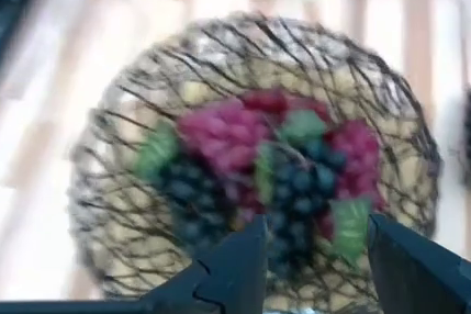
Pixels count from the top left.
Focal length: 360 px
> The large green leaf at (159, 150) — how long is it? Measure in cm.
5.6 cm
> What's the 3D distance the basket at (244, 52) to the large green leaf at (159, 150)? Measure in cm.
14.0 cm
